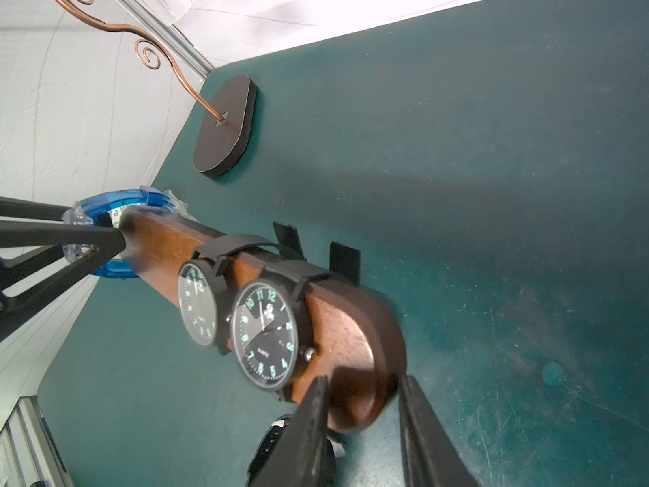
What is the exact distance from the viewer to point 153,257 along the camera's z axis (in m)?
0.191

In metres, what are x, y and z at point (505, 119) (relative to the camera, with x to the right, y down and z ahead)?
(0.182, -0.117, 0.250)

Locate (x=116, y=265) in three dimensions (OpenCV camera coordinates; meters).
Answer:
(-0.157, 0.015, 0.232)

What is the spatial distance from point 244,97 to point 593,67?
0.512 m

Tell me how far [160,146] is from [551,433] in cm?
80.9

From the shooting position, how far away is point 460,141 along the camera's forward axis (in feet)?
0.883

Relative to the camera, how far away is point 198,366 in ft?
1.197

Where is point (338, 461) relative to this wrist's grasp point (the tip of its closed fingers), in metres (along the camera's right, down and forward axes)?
(0.001, 0.121, 0.137)

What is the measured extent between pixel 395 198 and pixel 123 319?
19.25 inches

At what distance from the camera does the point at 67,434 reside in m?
0.469

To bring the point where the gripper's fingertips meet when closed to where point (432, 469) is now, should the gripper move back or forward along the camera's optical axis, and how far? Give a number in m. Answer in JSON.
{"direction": "back", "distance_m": 0.039}

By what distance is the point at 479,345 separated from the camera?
0.658 feet

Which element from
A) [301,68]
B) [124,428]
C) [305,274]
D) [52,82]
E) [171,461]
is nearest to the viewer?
[305,274]

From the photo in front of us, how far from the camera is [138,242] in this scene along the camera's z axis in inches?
8.09

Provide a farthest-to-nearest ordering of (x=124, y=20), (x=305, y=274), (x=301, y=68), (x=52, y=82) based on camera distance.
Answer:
(x=124, y=20)
(x=52, y=82)
(x=301, y=68)
(x=305, y=274)

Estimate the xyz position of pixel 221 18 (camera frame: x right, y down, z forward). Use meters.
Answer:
(-0.199, -0.415, 0.560)

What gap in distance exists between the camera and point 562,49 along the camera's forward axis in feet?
0.789

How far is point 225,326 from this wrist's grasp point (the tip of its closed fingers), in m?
0.071

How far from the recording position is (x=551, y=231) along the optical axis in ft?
0.647

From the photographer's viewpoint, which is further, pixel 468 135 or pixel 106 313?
pixel 106 313

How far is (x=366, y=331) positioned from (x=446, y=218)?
0.196m

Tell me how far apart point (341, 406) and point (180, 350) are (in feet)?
1.197

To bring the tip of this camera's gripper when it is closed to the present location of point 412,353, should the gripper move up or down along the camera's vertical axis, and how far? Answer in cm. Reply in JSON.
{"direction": "down", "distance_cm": 3.9}

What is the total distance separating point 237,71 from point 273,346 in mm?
694

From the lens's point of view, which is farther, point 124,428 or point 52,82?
point 52,82

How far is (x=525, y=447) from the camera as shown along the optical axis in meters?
0.167

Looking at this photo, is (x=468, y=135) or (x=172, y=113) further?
(x=172, y=113)
